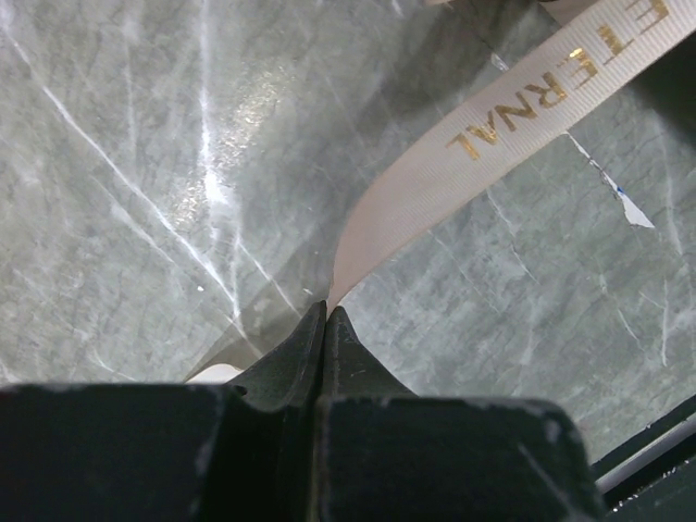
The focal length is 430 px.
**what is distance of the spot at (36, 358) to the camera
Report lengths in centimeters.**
roughly 21.1 cm

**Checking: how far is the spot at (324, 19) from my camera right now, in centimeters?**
roughly 15.5 cm

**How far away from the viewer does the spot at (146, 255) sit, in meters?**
roughly 0.191 m

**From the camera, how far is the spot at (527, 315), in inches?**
roughly 8.2 in

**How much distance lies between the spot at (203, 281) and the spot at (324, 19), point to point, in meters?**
roughly 0.121 m

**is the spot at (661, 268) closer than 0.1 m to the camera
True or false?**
false

